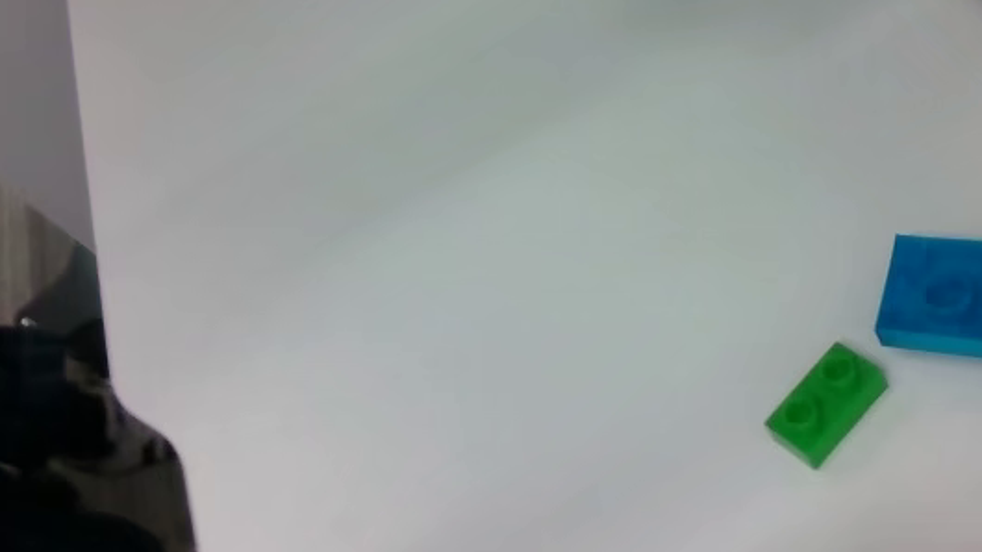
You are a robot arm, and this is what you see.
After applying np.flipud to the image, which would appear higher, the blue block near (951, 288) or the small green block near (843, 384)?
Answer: The small green block.
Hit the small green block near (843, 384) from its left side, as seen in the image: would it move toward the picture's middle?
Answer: No.
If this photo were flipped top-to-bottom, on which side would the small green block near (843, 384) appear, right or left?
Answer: Right.
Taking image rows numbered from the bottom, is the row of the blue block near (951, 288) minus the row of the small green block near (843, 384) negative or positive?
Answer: Positive.
